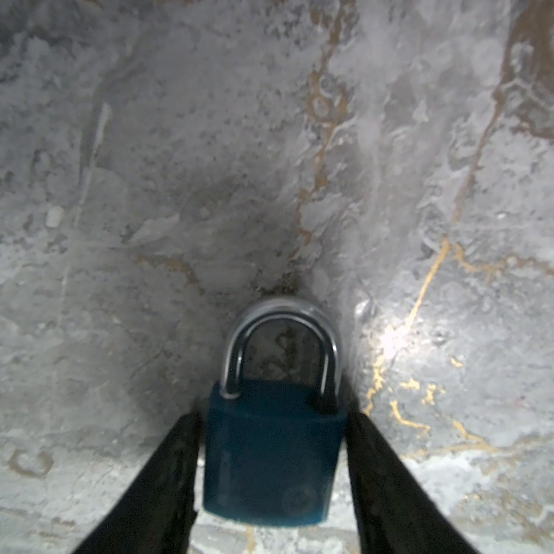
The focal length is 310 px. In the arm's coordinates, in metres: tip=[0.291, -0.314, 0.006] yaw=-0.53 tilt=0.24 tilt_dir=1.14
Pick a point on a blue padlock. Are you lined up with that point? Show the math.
Blue padlock: at (267, 460)
Going straight down, the gripper lands at: (272, 438)
Gap right in the picture ≈ -0.001 m
Gap up in the picture ≈ 0.004 m
Picture right, in the arm's axes = (cos(yaw), sin(yaw)) = (cos(-0.53), sin(-0.53)) = (0.863, -0.506)
Picture up, in the arm's axes = (-sin(yaw), cos(yaw)) = (0.506, 0.863)
Move = gap right * picture right + gap up * picture up = -0.001 * (0.863, -0.506) + 0.004 * (0.506, 0.863) = (0.001, 0.004) m
New position = tip + move = (0.291, -0.314) + (0.001, 0.004) = (0.292, -0.310) m
Distance to move = sqrt(0.001^2 + 0.004^2) = 0.004 m
Lined up (within 0.02 m)? 0.004 < 0.02, so yes
